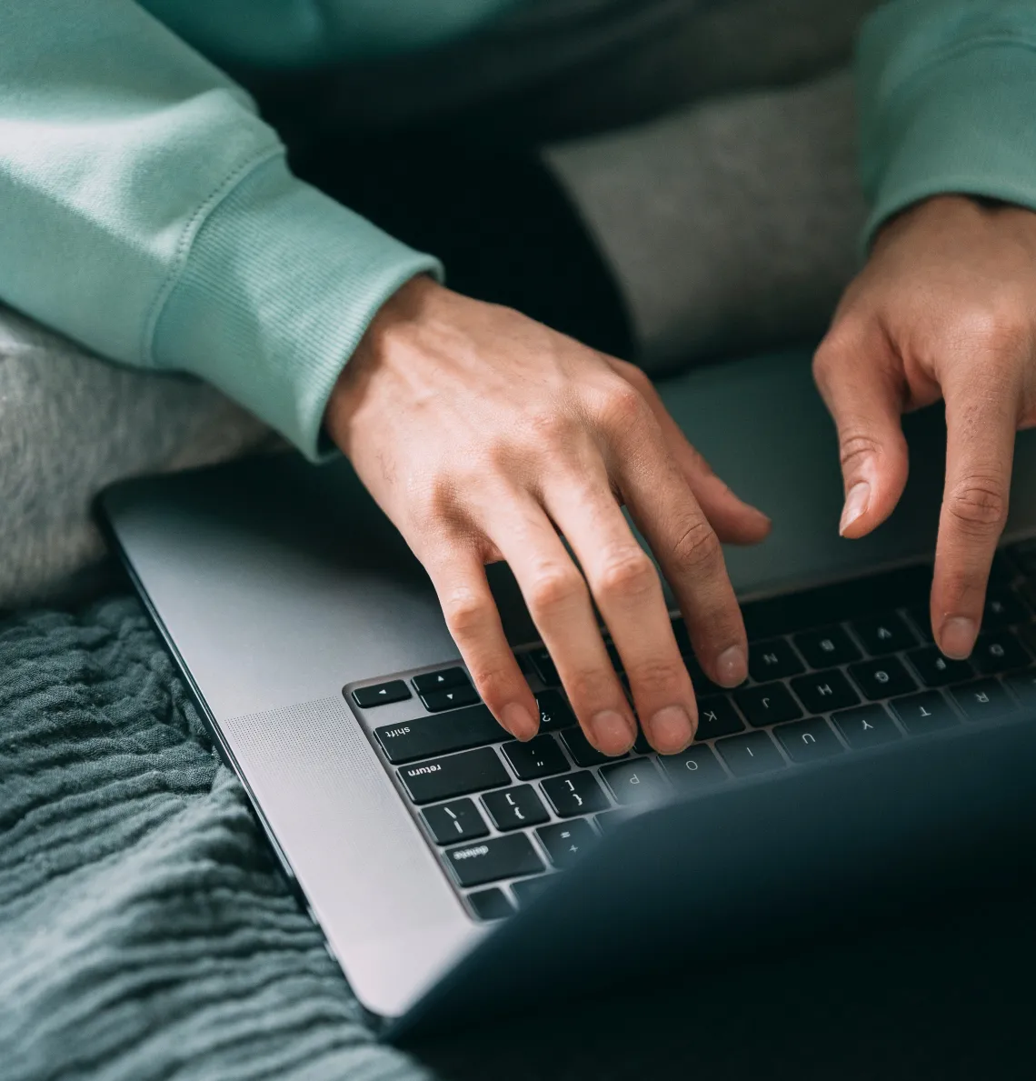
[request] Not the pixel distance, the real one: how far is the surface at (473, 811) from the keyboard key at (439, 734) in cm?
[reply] approximately 3 cm
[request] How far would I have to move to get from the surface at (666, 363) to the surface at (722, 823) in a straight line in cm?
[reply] approximately 36 cm
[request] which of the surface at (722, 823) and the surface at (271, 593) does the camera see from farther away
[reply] the surface at (271, 593)
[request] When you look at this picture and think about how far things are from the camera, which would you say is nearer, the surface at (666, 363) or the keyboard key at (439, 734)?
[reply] the keyboard key at (439, 734)
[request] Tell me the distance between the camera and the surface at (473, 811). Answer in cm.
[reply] approximately 54 cm
